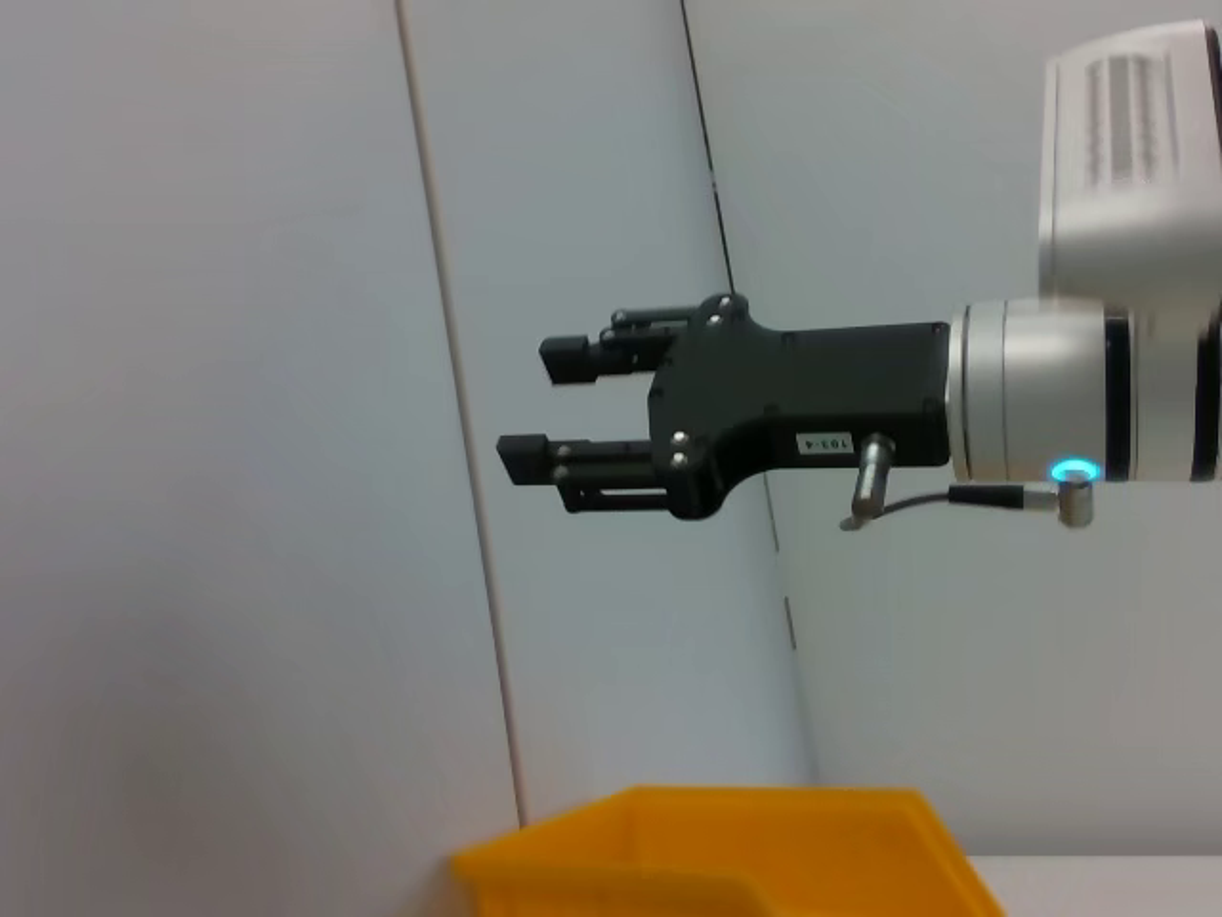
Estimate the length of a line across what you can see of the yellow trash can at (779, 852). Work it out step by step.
Physical size ≈ 23.5 cm
Edges: (463, 852), (961, 852)
Size in pixels = 961 - 463 = 498 px
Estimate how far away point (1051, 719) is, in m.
0.856
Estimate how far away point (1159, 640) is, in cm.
81.7
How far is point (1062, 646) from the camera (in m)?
0.852
